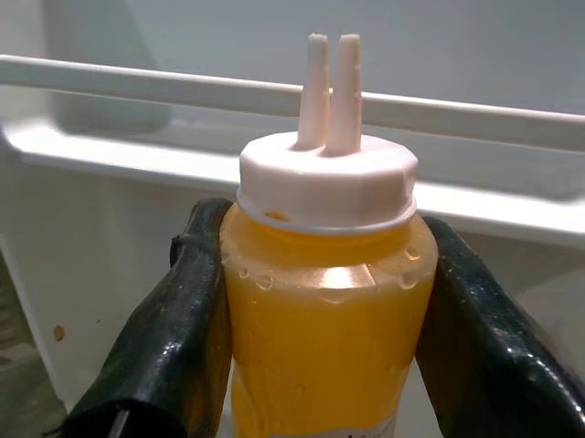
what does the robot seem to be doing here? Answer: it seems to be grasping a squeeze bottle, maybe to pick it up or put it away.
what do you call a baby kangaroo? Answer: a joey
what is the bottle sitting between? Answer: the bottle is between the two black gripper fingers.
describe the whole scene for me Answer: two shiny black gripper fingers are on either side of a squeeze bottle filled with something orange-yellow. the bottle has a pale cap with two pointed nozzles. behind it is a white surface with a ledge running across it, and there's a small brownish spot on the left.
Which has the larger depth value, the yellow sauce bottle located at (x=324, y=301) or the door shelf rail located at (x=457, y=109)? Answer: the door shelf rail
